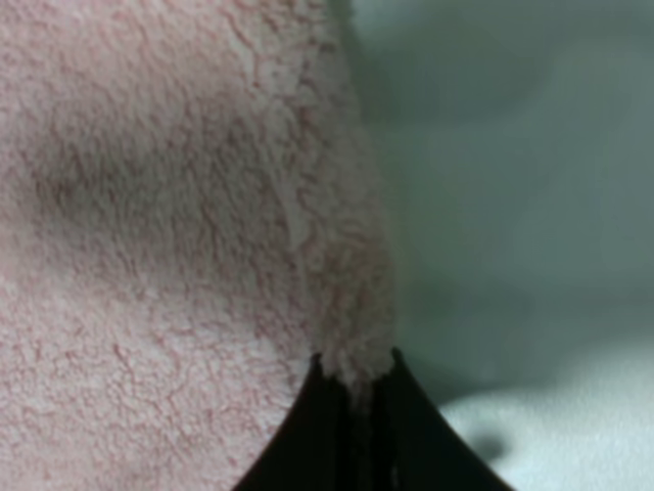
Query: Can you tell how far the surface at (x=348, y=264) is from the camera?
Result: approximately 10.0 cm
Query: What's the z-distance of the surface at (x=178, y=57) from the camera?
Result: approximately 9.5 cm
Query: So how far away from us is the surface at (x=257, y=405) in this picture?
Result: approximately 11.3 cm
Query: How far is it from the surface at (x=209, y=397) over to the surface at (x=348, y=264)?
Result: approximately 3.8 cm
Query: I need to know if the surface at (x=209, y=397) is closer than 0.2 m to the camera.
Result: yes
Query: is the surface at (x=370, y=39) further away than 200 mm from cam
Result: no
